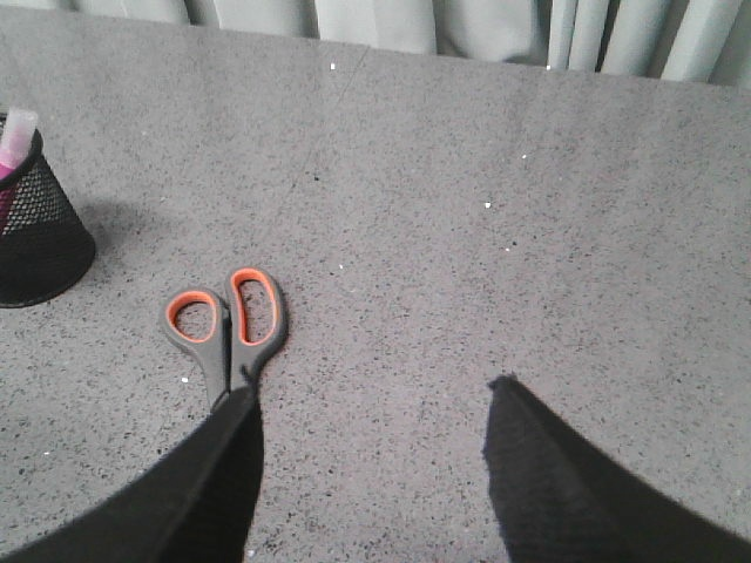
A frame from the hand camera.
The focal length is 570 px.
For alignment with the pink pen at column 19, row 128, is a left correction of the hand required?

Yes.

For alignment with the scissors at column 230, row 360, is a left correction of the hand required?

Yes.

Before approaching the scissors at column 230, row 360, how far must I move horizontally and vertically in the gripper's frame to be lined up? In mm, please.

89 mm left; 106 mm down.

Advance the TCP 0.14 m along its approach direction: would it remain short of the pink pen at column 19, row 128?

Yes.

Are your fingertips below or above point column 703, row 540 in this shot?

Above.

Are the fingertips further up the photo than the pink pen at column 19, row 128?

No.

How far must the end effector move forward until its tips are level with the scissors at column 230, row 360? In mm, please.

214 mm.

